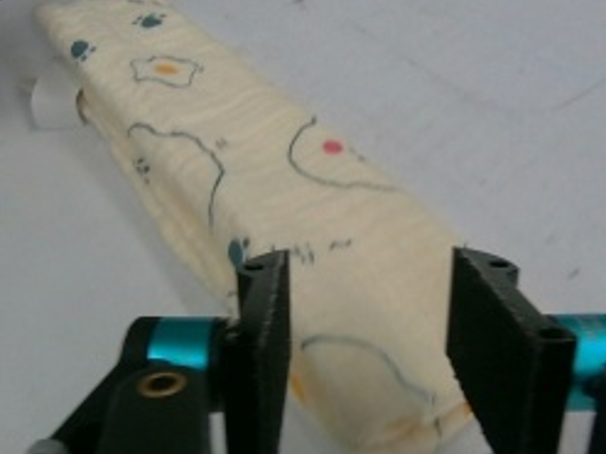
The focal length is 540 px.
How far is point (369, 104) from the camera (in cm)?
23.8
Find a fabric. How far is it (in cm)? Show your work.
Pixel: (256, 182)
Edge pixels: (191, 266), (344, 140)
Size in pixels = sqrt((344 - 191)^2 + (266 - 140)^2) = 198 px
Physical size: about 7.6 cm
Distance = focal length * physical size / size in pixels = 540 * 7.6 / 198 = 20.7 cm
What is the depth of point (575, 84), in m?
0.219
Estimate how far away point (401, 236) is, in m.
0.170
